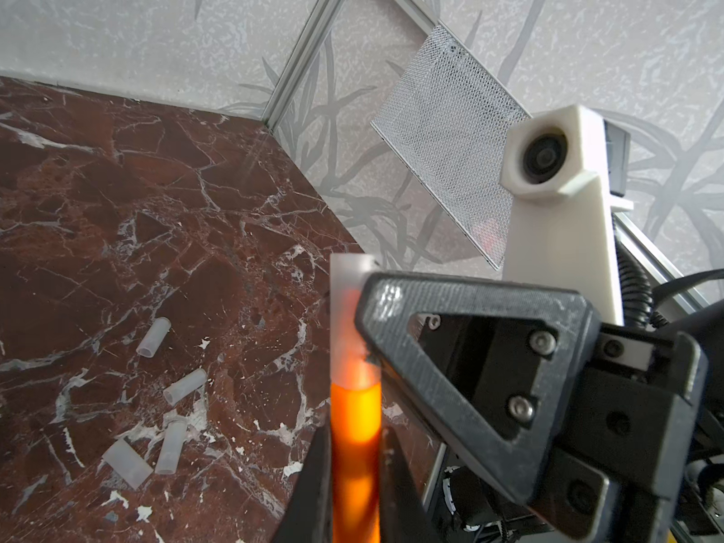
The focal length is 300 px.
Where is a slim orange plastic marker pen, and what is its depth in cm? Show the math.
Location: (356, 391)
Edge pixels: (331, 398), (381, 397)
Apparent size = sqrt((381 - 331)**2 + (398 - 397)**2) = 50 px
True size ~ 1.4 cm
Depth = focal length * true size / apparent size = 300 * 1.4 / 50 = 8.4 cm
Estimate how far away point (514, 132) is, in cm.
13.7
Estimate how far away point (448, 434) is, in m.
0.090
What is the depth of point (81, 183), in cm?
35.1
